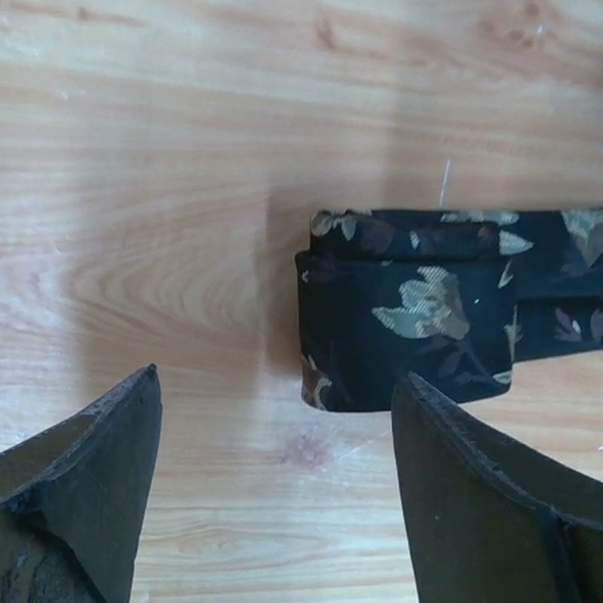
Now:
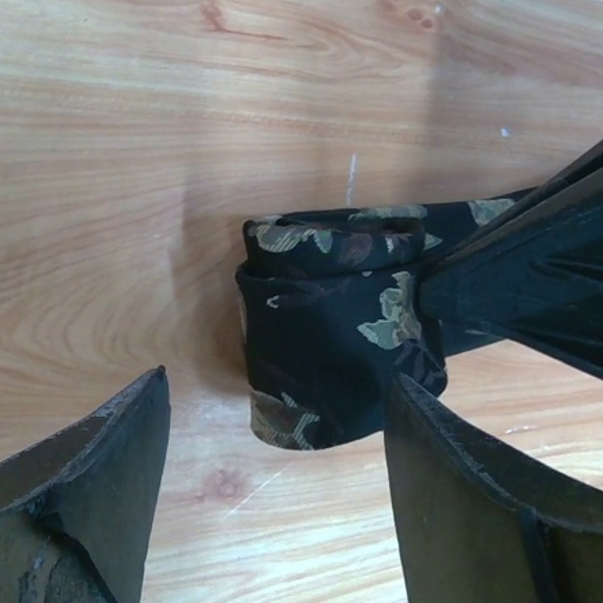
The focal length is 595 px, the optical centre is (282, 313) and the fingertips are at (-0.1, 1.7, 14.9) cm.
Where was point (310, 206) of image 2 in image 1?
[401, 205]
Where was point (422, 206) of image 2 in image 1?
[515, 212]
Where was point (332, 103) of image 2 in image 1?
[430, 113]
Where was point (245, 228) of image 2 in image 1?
[318, 216]
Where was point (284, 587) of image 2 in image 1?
[354, 561]
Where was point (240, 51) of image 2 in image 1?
[348, 66]
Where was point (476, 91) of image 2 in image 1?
[578, 106]
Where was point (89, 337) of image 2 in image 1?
[200, 301]
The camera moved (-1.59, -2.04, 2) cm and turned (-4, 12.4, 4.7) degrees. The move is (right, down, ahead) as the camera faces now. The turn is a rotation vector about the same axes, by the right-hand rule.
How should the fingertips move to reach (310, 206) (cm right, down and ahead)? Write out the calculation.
Match in image 1: (401, 205)
Lens distortion: small
Without the rotation = (401, 205) rotated by (4, -12.4, -4.7) degrees = (261, 160)
Parallax in x = 261 − 310 = -49 px
Pixels from centre = 261 − 282 = -21 px
Depth = (focal length × move right − pixels from centre × move ahead) ÷ parallax = (595 × (-1.59) − (-21) × 2) ÷ (-49) = (-946.05 − (-42)) ÷ (-49) = -904.05 ÷ (-49) = 18.4 cm
Right of the camera = (x − centre x) × depth ÷ focal length = (310 − 282) × 18.4 ÷ 595 = 0.9 cm
Down from the camera = (y − centre y) × depth ÷ focal length = (206 − 313) × 18.4 ÷ 595 = -3.3 cm
Offset = (right, down, depth) − fingertips = (0.9, -3.3, 18.4) − (-0.1, 1.7, 14.9) = (1.0, -5.0, 3.5) cm
Would the fingertips close on that exact spot? no
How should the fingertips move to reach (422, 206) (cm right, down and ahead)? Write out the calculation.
Match in image 1: (515, 212)
Lens distortion: small
Without the rotation = (515, 212) rotated by (4, -12.4, -4.7) degrees = (368, 163)
Parallax in x = 368 − 422 = -54 px
Pixels from centre = 368 − 282 = 86 px
Depth = (focal length × move right − pixels from centre × move ahead) ÷ parallax = (595 × (-1.59) − 86 × 2) ÷ (-54) = (-946.05 − 172) ÷ (-54) = -1118.05 ÷ (-54) = 20.7 cm
Right of the camera = (x − centre x) × depth ÷ focal length = (422 − 282) × 20.7 ÷ 595 = 4.9 cm
Down from the camera = (y − centre y) × depth ÷ focal length = (206 − 313) × 20.7 ÷ 595 = -3.7 cm
Offset = (right, down, depth) − fingertips = (4.9, -3.7, 20.7) − (-0.1, 1.7, 14.9) = (5.0, -5.4, 5.8) cm
Would the fingertips close on that exact spot? no
